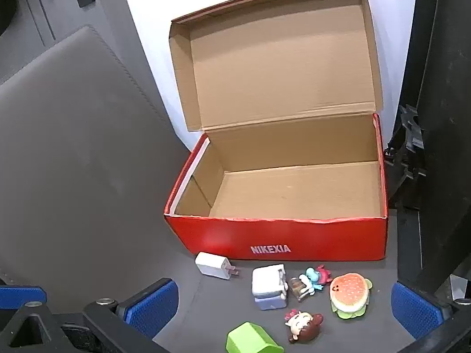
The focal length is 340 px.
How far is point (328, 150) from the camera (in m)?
0.587
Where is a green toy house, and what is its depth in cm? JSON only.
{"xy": [250, 346], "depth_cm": 34.4}
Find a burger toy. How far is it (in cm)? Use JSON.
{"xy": [349, 290], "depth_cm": 40.5}
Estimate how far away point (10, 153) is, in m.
0.310
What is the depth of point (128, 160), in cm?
49.2
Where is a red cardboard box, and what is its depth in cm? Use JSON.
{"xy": [278, 75], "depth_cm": 52.8}
